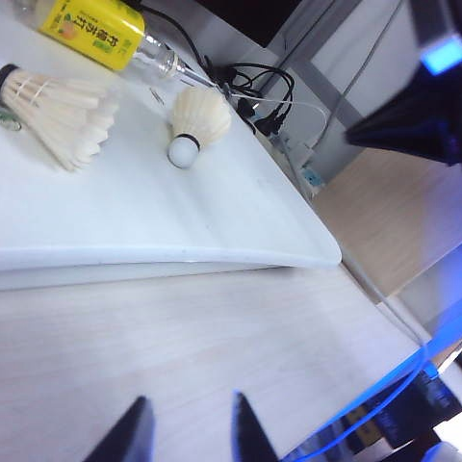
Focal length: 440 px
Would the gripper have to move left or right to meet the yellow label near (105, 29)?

left

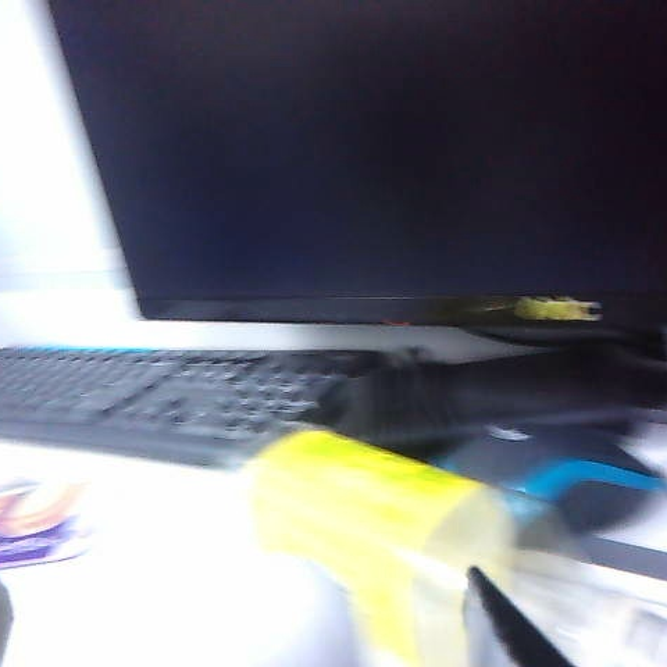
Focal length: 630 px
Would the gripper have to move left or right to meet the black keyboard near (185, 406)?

left

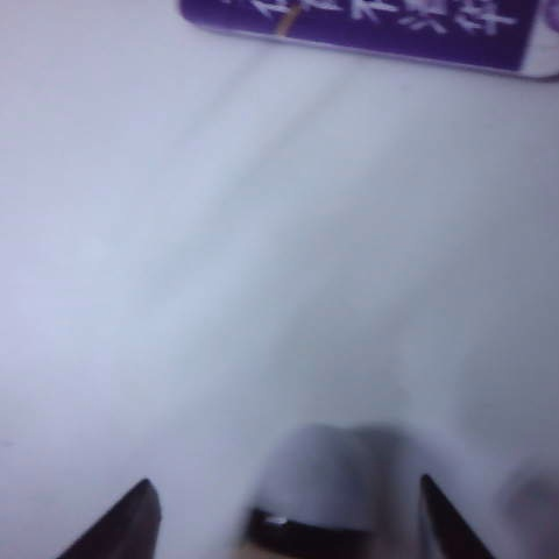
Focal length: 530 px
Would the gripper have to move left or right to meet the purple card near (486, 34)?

right

